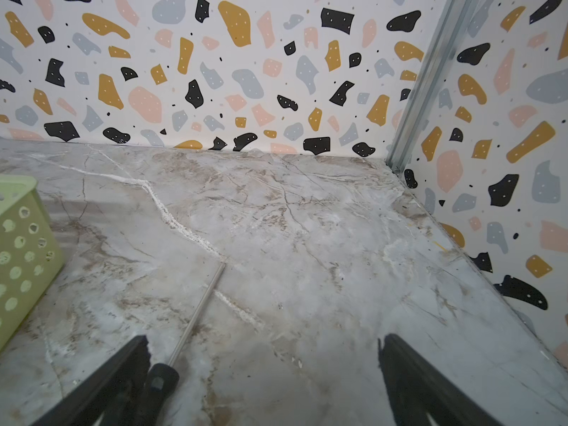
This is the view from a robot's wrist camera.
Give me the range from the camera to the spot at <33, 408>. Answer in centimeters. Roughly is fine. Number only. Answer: 14
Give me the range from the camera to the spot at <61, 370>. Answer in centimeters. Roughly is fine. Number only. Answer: 16
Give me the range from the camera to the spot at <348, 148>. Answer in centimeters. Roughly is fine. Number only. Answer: 51
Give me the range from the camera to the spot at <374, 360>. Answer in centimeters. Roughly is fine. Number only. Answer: 20
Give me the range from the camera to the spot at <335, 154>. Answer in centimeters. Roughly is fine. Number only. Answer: 51
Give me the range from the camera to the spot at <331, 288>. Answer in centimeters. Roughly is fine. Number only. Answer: 24
